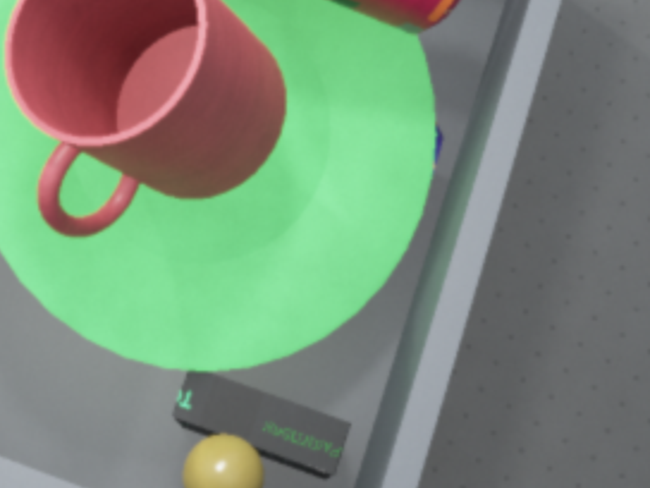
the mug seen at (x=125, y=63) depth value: 57.7 cm.
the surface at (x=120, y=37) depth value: 55.9 cm.
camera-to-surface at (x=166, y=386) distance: 66.6 cm.
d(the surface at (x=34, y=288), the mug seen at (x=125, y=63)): 12.0 cm.
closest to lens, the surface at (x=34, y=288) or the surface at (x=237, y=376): The surface at (x=34, y=288).
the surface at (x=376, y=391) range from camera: 67.3 cm.
